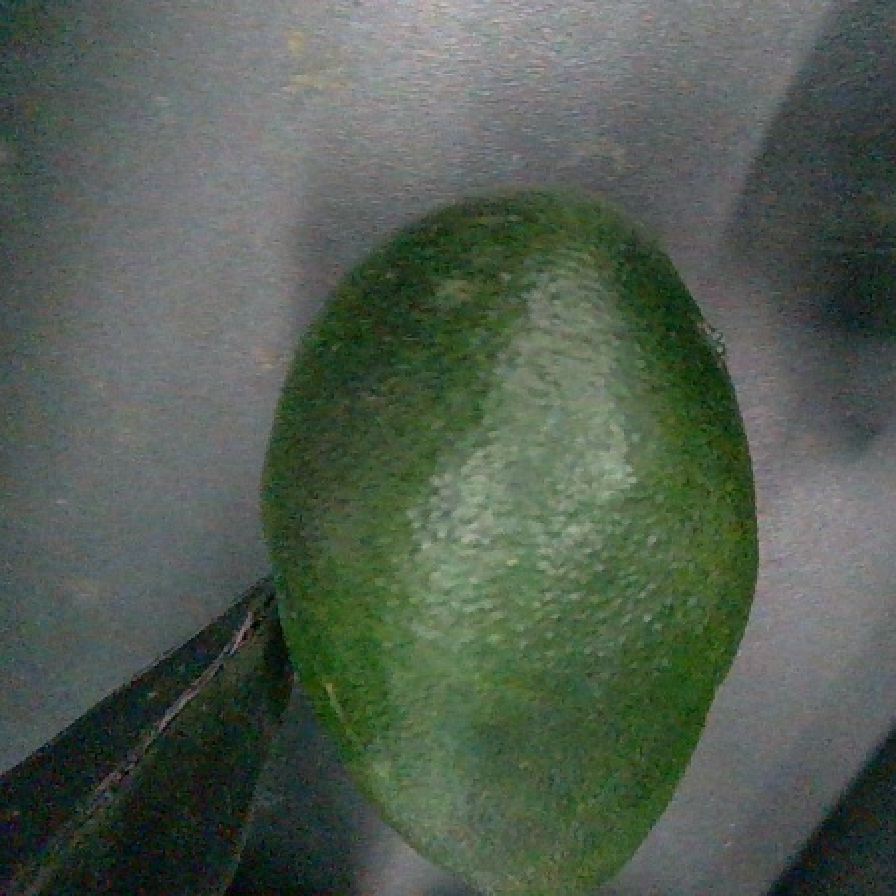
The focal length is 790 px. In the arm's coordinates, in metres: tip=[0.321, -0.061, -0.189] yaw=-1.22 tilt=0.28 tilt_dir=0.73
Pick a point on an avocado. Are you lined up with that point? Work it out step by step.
Avocado: pixel (509, 489)
Going straight down, the gripper lands at: (618, 606)
Offset right in the image: about -0.009 m
Offset up in the image: about 0.024 m
Image right, in the arm's axes = (cos(yaw), sin(yaw)) = (cos(-1.22), sin(-1.22)) = (0.344, -0.939)
Image up, in the arm's axes = (-sin(yaw), cos(yaw)) = (0.939, 0.344)
Move = offset right * image right + offset up * image up = -0.009 * (0.344, -0.939) + 0.024 * (0.939, 0.344) = (0.019, 0.017) m
New position = tip + move = (0.321, -0.061) + (0.019, 0.017) = (0.340, -0.044) m
Distance to move = sqrt(0.019^2 + 0.017^2) = 0.025 m
Lined up (within 0.02 m)? 0.025 >= 0.02, so no
